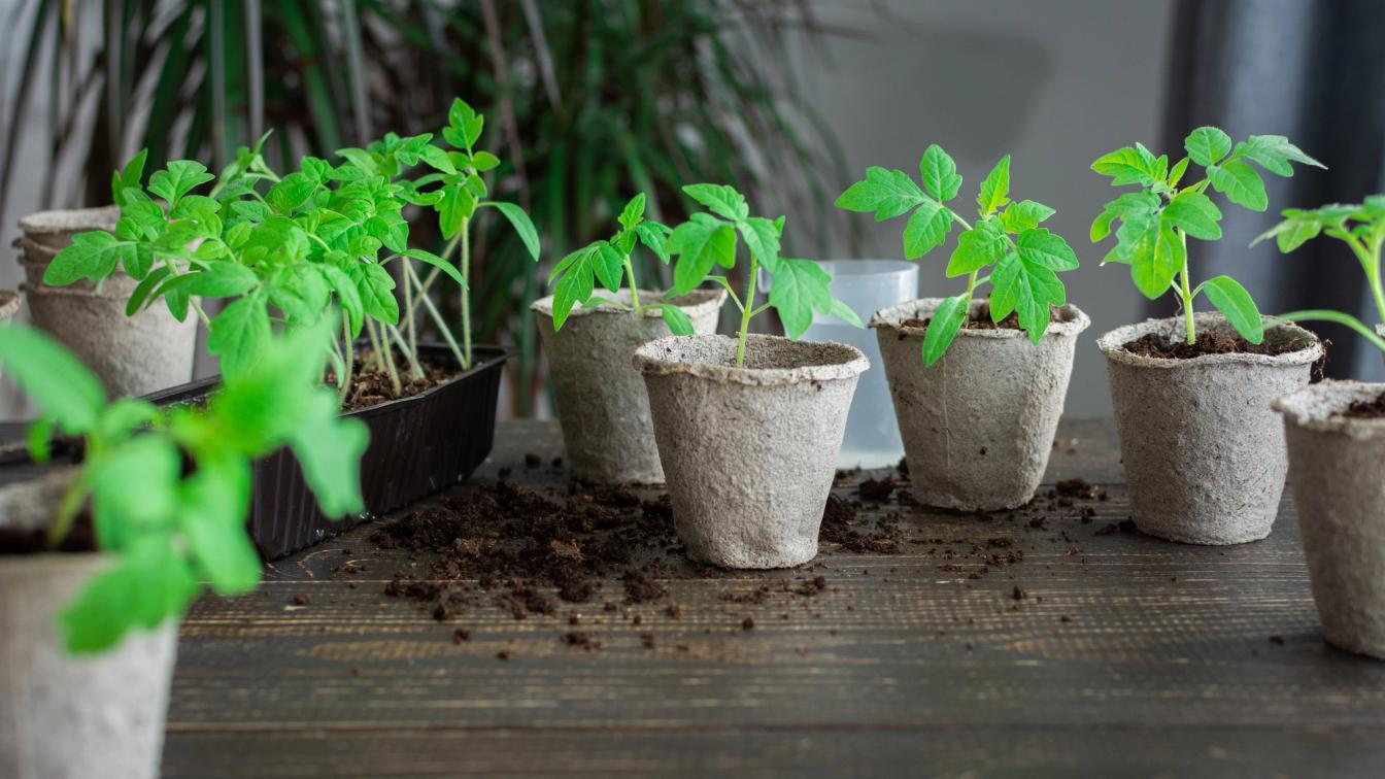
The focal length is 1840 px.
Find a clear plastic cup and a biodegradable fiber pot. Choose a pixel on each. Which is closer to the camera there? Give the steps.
Clear plastic cup: pixel (870, 386), depth ≈ 76.2 cm
Biodegradable fiber pot: pixel (1205, 430), depth ≈ 64.9 cm
Comparison: 64.9 < 76.2
Closer to the camera: biodegradable fiber pot
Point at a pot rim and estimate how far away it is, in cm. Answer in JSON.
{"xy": [751, 377], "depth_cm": 61.8}
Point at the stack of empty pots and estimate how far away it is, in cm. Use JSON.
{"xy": [103, 310], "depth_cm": 77.4}
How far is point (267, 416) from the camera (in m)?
0.451
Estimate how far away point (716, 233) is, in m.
0.590
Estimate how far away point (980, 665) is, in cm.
56.2
